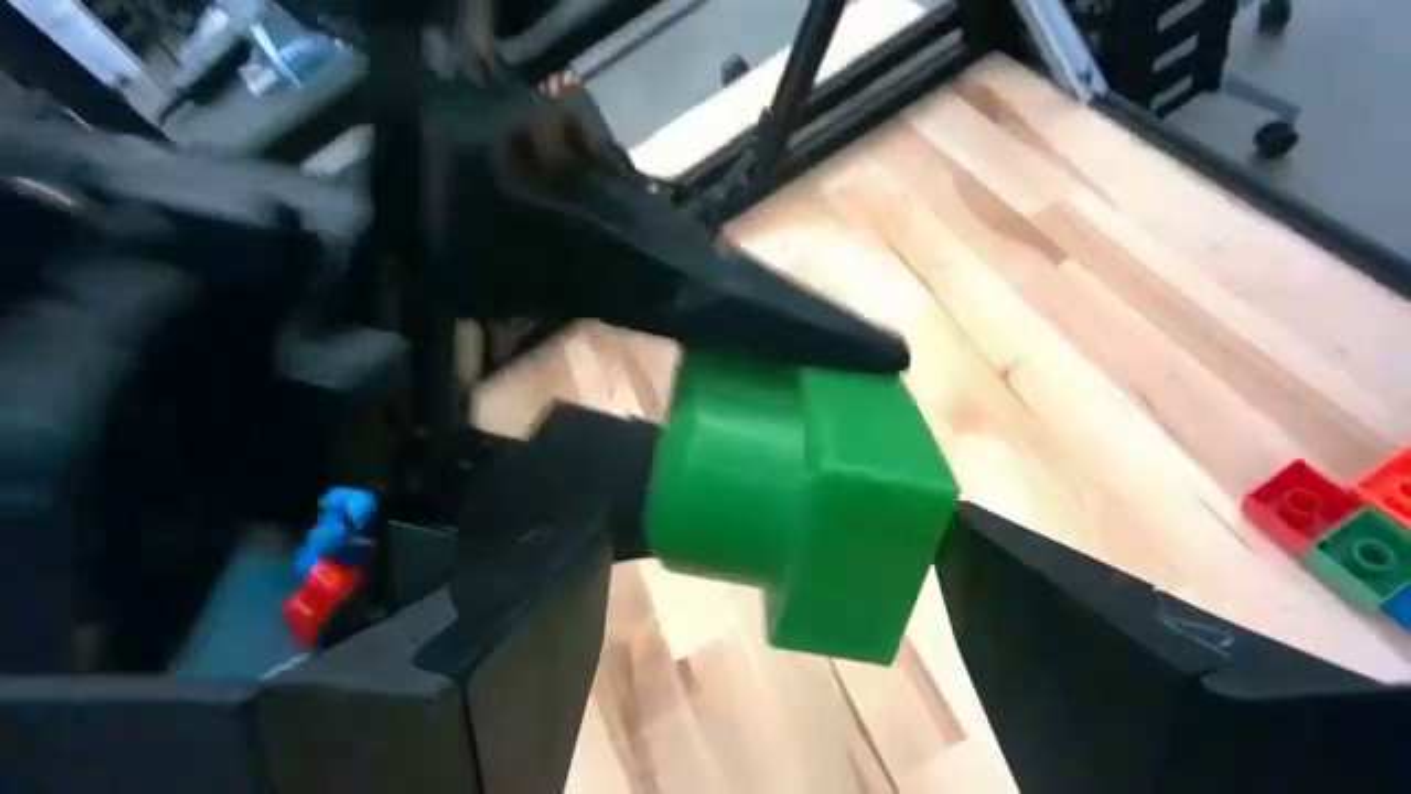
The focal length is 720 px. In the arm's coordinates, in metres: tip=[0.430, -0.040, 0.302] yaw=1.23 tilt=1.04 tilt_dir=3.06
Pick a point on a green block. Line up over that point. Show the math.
Green block: at (805, 508)
Going straight down, the gripper lands at: (777, 528)
Gap right in the picture ≈ 0.008 m
Gap up in the picture ≈ -0.005 m (as if seen from straight overhead; perspective puts the point's pixel above the landing spot)
Picture right, in the arm's axes = (cos(yaw), sin(yaw)) = (cos(1.23), sin(1.23)) = (0.334, 0.942)
Picture up, in the arm's axes = (-sin(yaw), cos(yaw)) = (-0.942, 0.334)
Move = gap right × picture right + gap up × picture up = 0.008 × (0.334, 0.942) + (-0.005) × (-0.942, 0.334) = (0.007, 0.006) m
New position = tip + move = (0.430, -0.040) + (0.007, 0.006) = (0.437, -0.034) m
Length of the move = √(0.007² + 0.006²) = 0.009 m
Lined up before the move (within 0.02 m)? 0.009 < 0.02, so yes
